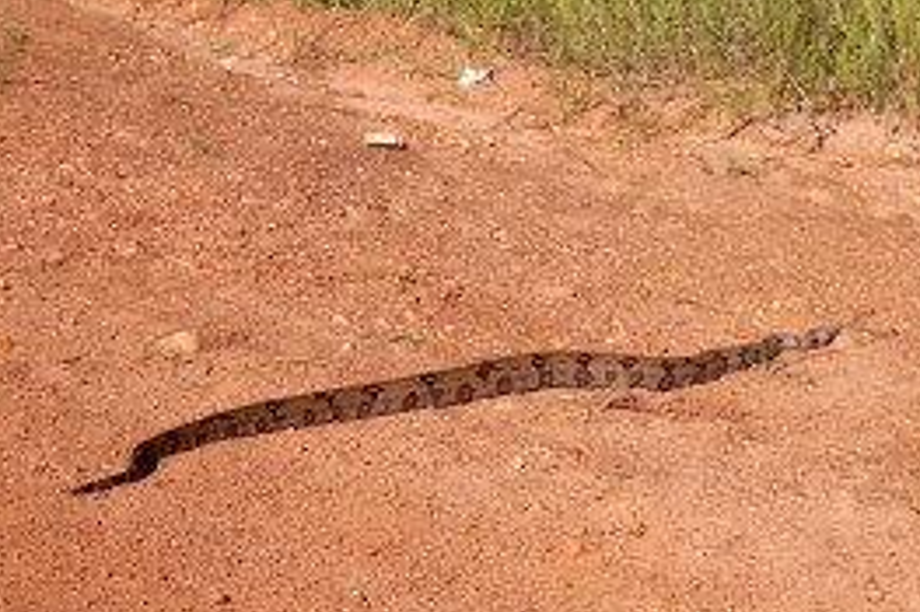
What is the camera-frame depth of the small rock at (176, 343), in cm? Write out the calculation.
Edge pixels: (153, 345), (200, 345)
Real size across the view ≈ 17.5 cm
Apparent size = 200 − 153 = 47 px
Focal length ≈ 1530 px
Distance from the camera = focal length × real size ÷ apparent size = 1530 × 17.5 ÷ 47 = 569.7 cm
